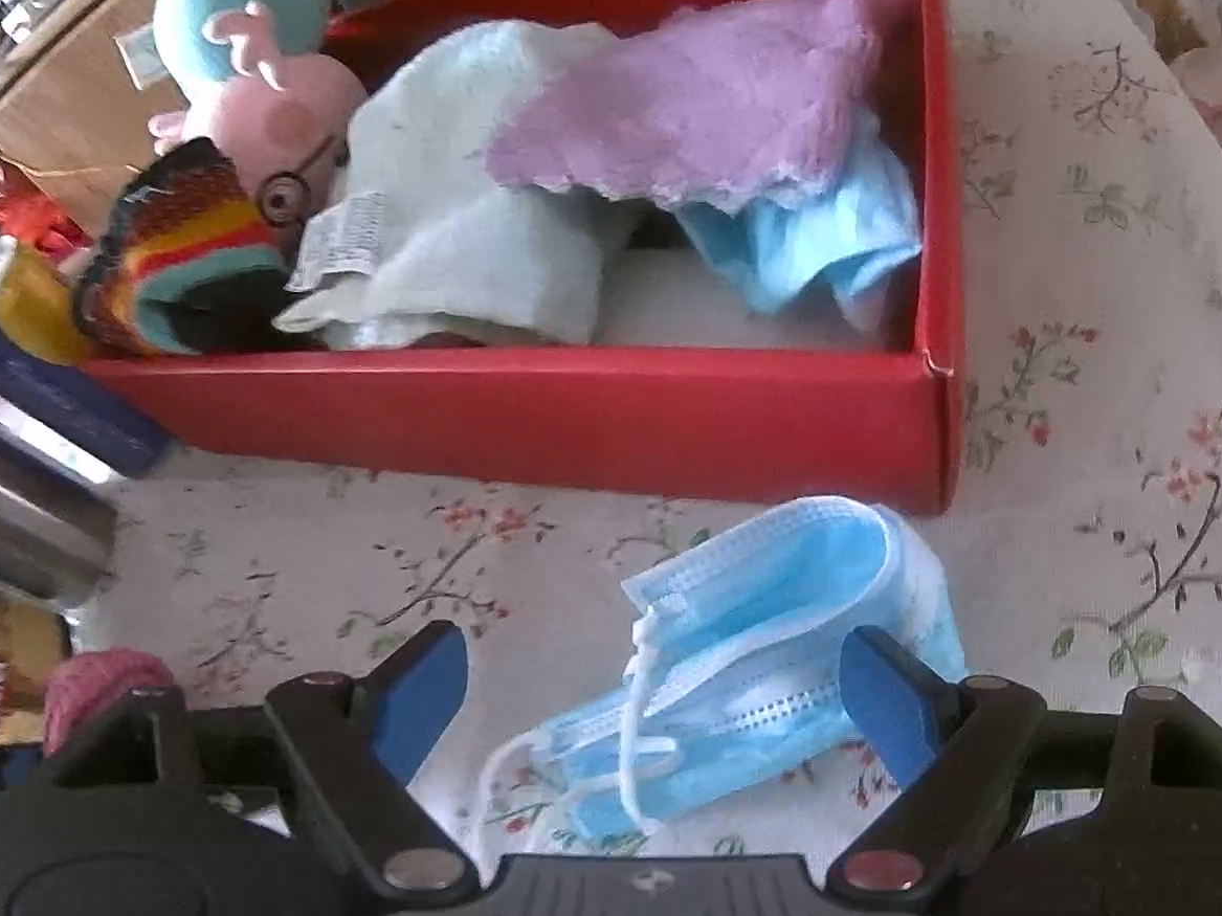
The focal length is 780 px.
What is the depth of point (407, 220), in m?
0.195
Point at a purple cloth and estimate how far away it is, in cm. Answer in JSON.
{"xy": [710, 97], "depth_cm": 17.6}
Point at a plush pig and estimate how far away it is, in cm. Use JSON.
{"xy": [268, 45], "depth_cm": 20.5}
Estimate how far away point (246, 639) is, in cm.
23.2
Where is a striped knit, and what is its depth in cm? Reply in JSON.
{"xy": [174, 244], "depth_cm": 18.9}
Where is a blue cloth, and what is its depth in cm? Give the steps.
Location: (815, 244)
Edge pixels: (787, 188), (859, 329)
Span in pixels = √((859 − 787)² + (329 − 188)²) = 158 px
Actual span ≈ 3.4 cm
Distance = focal length × actual span ÷ span in pixels = 780 × 3.4 ÷ 158 = 16.8 cm
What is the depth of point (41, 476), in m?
0.249
